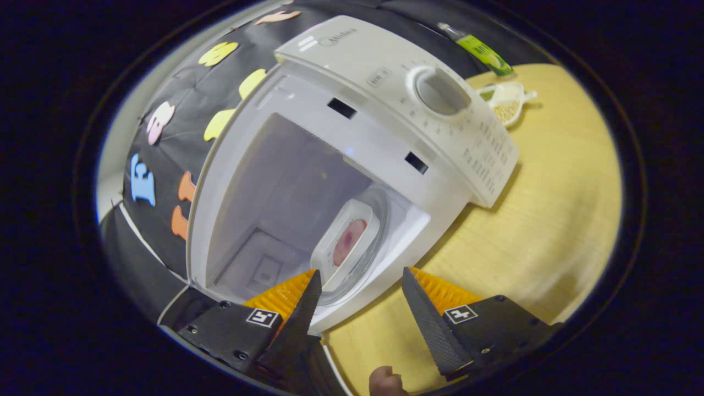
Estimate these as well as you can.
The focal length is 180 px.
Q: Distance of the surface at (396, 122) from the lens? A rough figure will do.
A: About 11 centimetres from the camera.
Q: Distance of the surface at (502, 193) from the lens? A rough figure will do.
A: About 15 centimetres from the camera.
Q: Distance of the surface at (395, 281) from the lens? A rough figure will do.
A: About 20 centimetres from the camera.
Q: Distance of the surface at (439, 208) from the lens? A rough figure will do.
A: About 16 centimetres from the camera.
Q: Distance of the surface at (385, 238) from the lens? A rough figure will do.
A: About 23 centimetres from the camera.
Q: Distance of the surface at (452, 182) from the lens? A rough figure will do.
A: About 15 centimetres from the camera.
